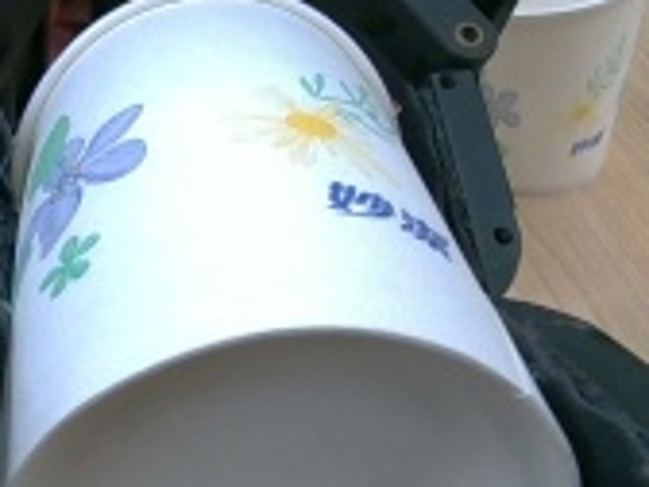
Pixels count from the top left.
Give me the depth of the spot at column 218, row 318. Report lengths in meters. Maybe 0.065 m.
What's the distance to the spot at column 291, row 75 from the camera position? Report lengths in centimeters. 9.6 cm.
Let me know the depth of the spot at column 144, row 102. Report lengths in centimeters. Depth: 9.2 cm.
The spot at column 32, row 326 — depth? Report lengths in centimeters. Roughly 7.6 cm from the viewpoint.
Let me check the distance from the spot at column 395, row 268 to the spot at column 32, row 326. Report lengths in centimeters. Best guess: 3.4 cm.
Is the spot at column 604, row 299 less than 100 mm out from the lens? no
